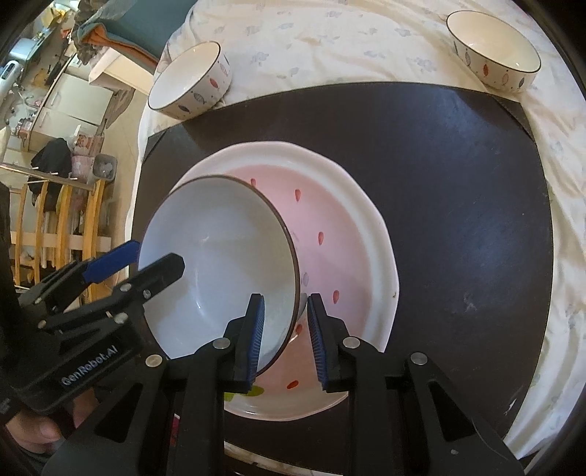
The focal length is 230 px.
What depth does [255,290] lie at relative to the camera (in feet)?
0.464

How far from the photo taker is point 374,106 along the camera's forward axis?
0.529 ft

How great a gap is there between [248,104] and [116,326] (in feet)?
0.770

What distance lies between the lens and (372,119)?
0.529 feet

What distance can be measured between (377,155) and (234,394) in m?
0.217

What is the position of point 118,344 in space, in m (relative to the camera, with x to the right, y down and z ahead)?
(-0.071, 0.043, 0.071)

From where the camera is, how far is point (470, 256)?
12.6 cm

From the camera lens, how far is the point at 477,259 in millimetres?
123

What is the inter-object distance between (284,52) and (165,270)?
0.891 ft

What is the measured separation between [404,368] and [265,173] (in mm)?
143

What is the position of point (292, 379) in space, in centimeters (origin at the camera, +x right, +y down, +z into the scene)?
(0.6, 9.5, 13.7)

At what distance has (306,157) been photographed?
132mm

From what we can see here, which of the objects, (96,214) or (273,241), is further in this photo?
(96,214)

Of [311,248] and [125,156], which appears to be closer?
[311,248]

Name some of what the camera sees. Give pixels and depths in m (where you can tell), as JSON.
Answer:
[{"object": "mat", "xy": [458, 190], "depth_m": 0.132}, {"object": "plate", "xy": [348, 227], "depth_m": 0.131}, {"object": "small bowl", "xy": [494, 51]}, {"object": "medium bowl", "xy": [190, 86]}]

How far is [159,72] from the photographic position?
0.893 feet

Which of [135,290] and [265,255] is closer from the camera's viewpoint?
[135,290]

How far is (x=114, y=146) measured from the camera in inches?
51.64
